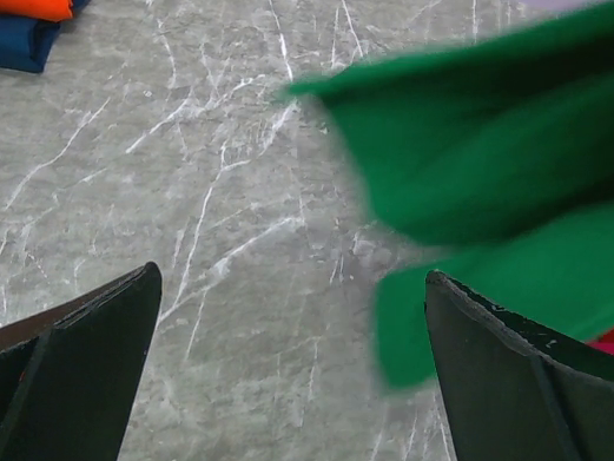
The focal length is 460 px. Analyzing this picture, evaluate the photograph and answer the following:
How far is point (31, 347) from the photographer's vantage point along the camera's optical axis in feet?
0.276

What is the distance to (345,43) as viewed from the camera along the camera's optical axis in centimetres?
54.3

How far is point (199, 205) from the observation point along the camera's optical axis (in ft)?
1.332

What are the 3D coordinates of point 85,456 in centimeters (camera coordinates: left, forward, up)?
(4.9, 10.3, -5.0)

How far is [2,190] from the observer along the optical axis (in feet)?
1.167

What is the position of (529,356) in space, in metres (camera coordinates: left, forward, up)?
(-0.039, 0.080, -0.022)

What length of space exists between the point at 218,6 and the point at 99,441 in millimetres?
489

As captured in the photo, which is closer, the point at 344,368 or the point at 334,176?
the point at 344,368

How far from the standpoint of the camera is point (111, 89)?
0.418m

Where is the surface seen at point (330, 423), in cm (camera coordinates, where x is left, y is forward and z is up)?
(-1.9, 37.6, -15.7)

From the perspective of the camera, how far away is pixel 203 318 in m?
0.372

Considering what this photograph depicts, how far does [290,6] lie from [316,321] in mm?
367

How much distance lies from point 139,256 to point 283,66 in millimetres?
258

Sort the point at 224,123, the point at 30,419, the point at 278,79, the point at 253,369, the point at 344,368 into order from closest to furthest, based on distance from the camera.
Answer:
the point at 30,419
the point at 253,369
the point at 344,368
the point at 224,123
the point at 278,79

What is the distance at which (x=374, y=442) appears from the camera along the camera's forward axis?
38.2 centimetres

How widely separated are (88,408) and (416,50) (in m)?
0.580

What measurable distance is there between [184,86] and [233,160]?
9.0 centimetres

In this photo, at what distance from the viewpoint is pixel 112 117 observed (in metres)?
0.408

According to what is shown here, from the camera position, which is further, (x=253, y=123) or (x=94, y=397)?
(x=253, y=123)

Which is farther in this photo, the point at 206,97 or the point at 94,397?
the point at 206,97

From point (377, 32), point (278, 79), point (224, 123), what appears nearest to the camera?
point (224, 123)

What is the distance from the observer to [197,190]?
411 millimetres

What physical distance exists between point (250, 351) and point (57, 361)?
294 millimetres
